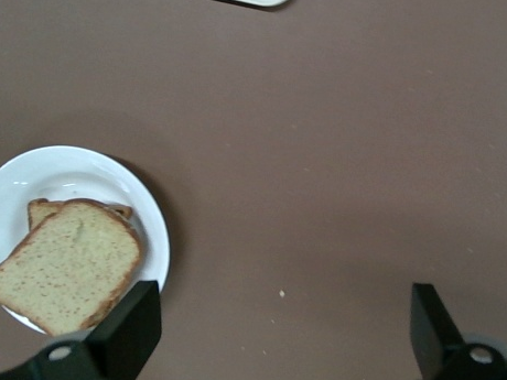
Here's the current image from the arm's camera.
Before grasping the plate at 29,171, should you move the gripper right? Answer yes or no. No.
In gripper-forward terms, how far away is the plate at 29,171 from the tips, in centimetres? About 30.8 centimetres along the axis.
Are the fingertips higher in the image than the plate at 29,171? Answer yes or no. No.
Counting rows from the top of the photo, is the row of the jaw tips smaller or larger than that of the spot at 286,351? The row number is smaller for the jaw tips.
